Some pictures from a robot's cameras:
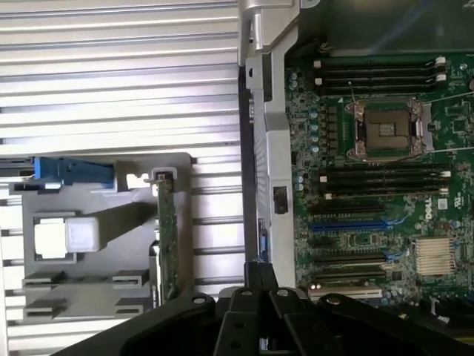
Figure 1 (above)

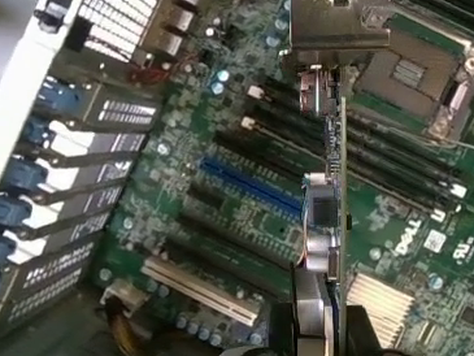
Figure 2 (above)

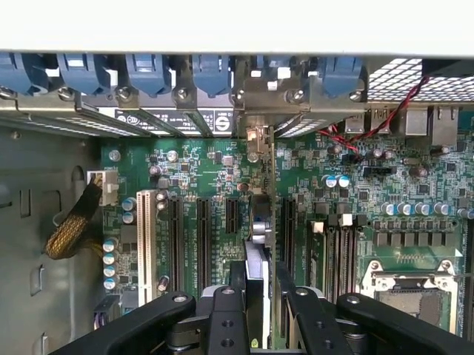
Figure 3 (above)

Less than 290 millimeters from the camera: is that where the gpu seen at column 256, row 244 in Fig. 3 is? yes
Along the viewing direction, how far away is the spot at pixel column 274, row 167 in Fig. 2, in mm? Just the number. 346
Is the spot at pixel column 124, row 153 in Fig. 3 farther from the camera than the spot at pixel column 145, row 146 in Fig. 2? no
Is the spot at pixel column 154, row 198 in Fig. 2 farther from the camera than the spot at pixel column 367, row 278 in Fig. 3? yes
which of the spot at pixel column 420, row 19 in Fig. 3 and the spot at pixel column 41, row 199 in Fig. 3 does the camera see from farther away spot at pixel column 41, row 199 in Fig. 3
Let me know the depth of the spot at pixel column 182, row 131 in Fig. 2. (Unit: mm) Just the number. 361
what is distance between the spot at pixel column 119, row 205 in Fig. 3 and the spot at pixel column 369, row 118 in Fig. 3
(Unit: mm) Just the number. 186
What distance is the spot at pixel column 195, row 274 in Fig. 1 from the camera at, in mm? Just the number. 379
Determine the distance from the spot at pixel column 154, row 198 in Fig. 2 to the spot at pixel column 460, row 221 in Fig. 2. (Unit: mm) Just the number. 212
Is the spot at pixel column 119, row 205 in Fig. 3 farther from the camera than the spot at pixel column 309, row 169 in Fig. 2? no
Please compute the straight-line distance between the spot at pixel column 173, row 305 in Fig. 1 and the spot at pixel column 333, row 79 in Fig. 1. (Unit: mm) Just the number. 334
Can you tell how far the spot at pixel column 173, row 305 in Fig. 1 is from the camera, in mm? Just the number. 98
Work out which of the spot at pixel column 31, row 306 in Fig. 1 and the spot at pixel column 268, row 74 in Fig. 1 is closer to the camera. spot at pixel column 268, row 74 in Fig. 1
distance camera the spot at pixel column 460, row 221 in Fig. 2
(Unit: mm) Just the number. 336
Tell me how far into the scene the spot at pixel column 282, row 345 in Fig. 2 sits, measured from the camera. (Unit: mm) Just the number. 120
